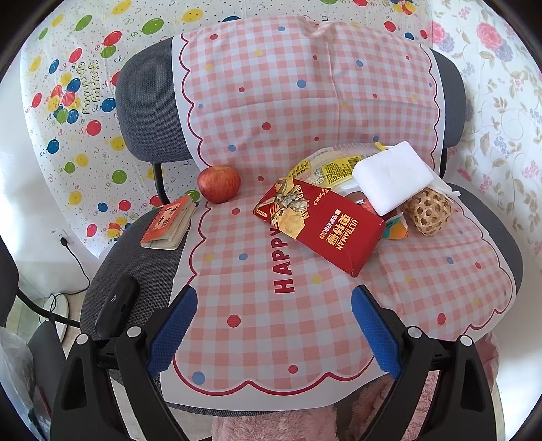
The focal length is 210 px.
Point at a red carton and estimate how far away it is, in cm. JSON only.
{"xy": [335, 227], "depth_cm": 24.6}
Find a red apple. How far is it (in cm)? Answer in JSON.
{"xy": [219, 183], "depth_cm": 35.6}
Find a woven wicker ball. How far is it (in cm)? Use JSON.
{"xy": [430, 209], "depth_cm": 23.6}
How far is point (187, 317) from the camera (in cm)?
9.5
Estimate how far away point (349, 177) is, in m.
0.269
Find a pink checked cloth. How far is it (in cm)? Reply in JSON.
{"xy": [266, 92], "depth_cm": 29.4}
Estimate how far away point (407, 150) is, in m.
0.222
